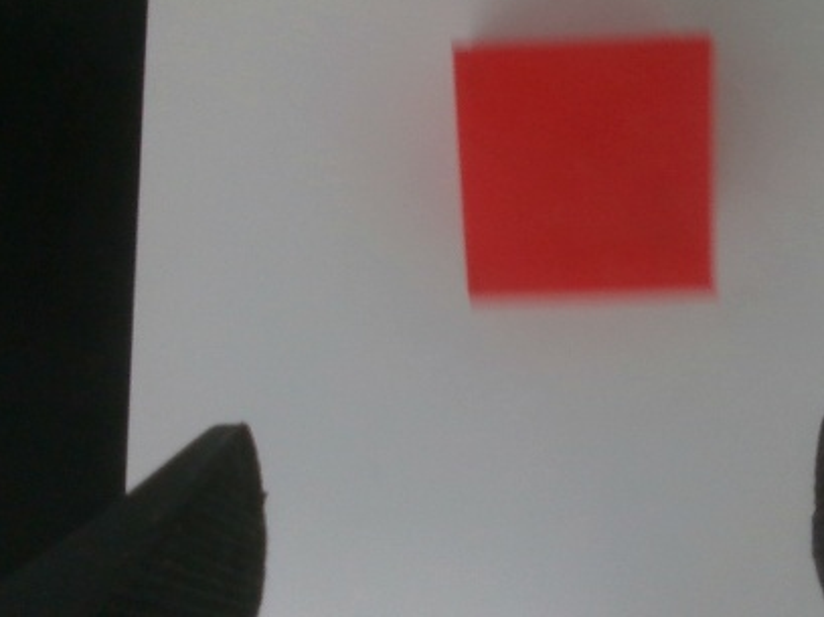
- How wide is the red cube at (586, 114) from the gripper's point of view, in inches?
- 1.8 in.
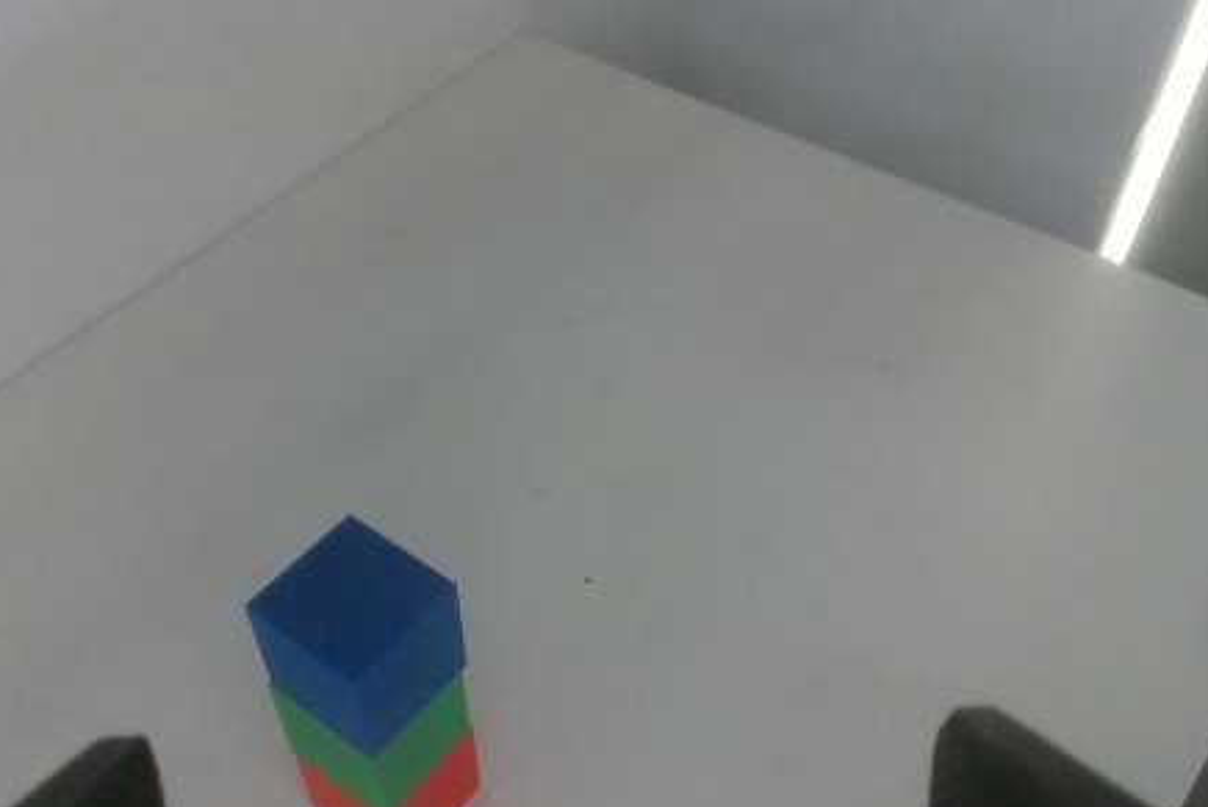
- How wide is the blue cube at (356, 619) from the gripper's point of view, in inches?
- 2.6 in.
